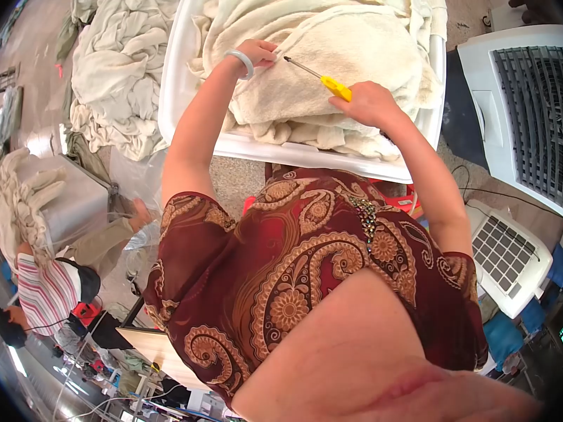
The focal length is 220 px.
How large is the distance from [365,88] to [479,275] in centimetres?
141.7

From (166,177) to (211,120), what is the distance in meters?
0.110

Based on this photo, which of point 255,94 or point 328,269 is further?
point 255,94

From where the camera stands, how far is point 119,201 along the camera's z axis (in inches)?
56.83

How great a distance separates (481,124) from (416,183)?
0.944 m

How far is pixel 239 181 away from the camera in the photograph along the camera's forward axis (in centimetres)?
136.2

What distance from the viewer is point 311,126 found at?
533 mm

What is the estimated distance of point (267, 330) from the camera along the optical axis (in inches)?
5.76

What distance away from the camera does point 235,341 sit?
0.140 m

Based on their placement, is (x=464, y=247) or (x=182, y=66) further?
(x=182, y=66)

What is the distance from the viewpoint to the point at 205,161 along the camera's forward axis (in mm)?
307

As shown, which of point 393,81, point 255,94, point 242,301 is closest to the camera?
point 242,301

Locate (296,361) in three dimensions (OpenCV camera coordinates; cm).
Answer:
(1.1, 11.0, 12.8)

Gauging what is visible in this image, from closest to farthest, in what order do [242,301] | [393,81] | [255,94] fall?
1. [242,301]
2. [393,81]
3. [255,94]

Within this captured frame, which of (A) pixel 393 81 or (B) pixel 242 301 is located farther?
(A) pixel 393 81

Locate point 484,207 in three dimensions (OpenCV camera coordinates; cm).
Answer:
(157.0, -0.1, 110.9)

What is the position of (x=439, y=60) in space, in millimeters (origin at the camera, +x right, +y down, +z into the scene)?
(460, -431, 378)

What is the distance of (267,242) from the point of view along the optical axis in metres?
0.228

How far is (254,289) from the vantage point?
172 mm

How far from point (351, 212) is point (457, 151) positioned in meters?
1.424

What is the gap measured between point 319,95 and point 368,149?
214 mm

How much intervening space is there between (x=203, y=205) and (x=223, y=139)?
323 mm

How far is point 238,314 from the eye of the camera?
0.501 feet
